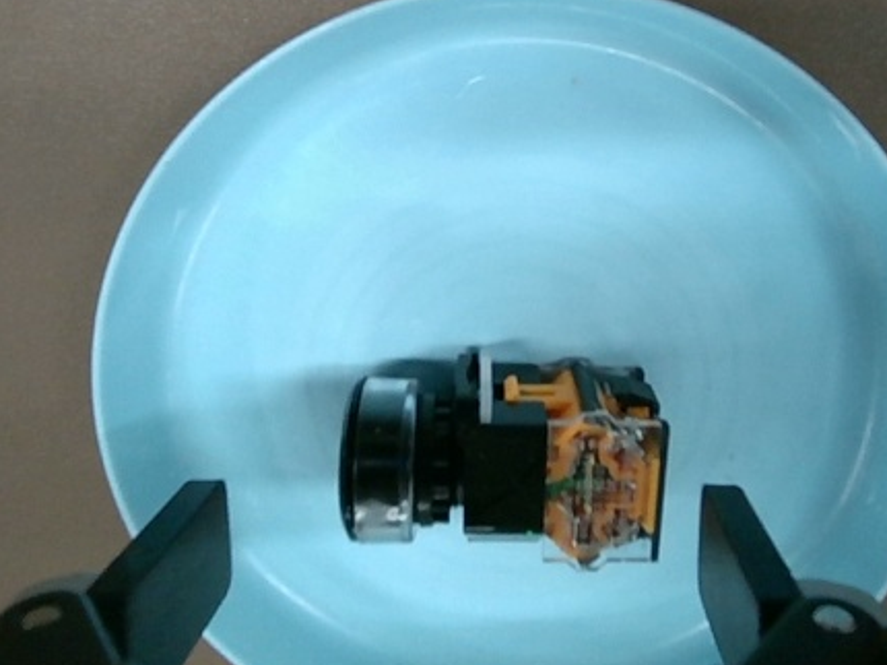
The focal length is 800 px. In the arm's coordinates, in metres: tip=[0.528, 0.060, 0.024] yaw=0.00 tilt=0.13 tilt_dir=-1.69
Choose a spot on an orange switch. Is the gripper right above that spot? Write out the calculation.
Orange switch: pixel (560, 463)
Where the gripper would land: (463, 528)
Offset right in the picture ≈ 0.020 m
Offset up in the picture ≈ 0.013 m
Picture right, in the arm's axes = (cos(yaw), sin(yaw)) = (cos(0.00), sin(0.00)) = (1.000, 0.000)
Picture up, in the arm's axes = (-sin(yaw), cos(yaw)) = (0.000, 1.000)
Move = offset right × picture right + offset up × picture up = 0.020 × (1.000, 0.000) + 0.013 × (0.000, 1.000) = (0.020, 0.013) m
Target = tip + move = (0.528, 0.060) + (0.020, 0.013) = (0.548, 0.073) m
Distance to move = √(0.020² + 0.013²) = 0.024 m
Lined up (within 0.02 m)? 0.024 ≥ 0.02, so no
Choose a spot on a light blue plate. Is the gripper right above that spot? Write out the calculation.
Light blue plate: pixel (529, 178)
Where the gripper would land: (463, 528)
Offset right in the picture ≈ 0.014 m
Offset up in the picture ≈ 0.068 m
Picture right, in the arm's axes = (cos(yaw), sin(yaw)) = (cos(0.00), sin(0.00)) = (1.000, 0.000)
Picture up, in the arm's axes = (-sin(yaw), cos(yaw)) = (0.000, 1.000)
Move = offset right × picture right + offset up × picture up = 0.014 × (1.000, 0.000) + 0.068 × (0.000, 1.000) = (0.014, 0.068) m
Target = tip + move = (0.528, 0.060) + (0.014, 0.068) = (0.542, 0.128) m
Distance to move = √(0.014² + 0.068²) = 0.069 m
Lined up (within 0.02 m)? 0.069 ≥ 0.02, so no
